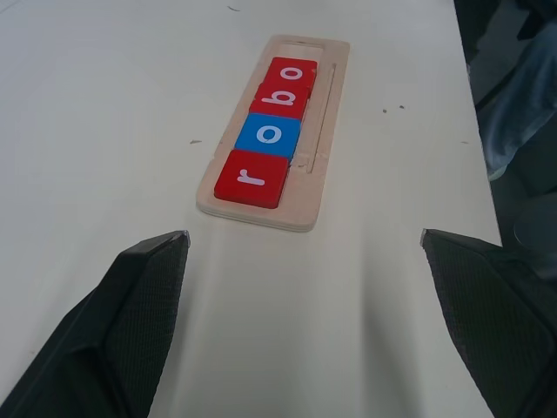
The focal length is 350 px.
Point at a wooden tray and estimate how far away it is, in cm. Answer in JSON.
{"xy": [297, 212], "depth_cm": 16.8}
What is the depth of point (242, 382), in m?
0.131
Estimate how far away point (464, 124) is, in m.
0.218
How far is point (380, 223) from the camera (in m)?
0.172
